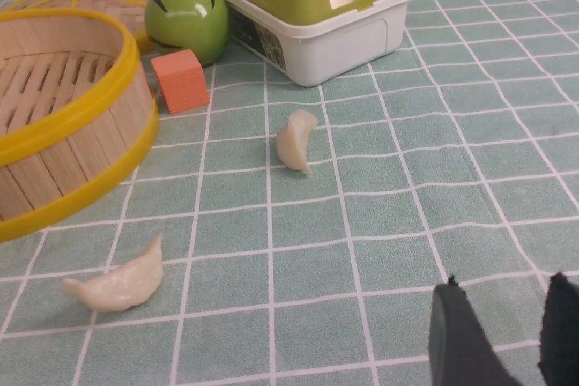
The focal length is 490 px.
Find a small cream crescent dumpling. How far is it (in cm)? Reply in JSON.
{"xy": [303, 122], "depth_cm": 35.2}
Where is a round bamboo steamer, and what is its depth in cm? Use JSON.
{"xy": [59, 114], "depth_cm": 29.6}
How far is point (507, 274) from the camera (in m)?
0.27
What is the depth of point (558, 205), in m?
0.30
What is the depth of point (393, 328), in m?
0.25
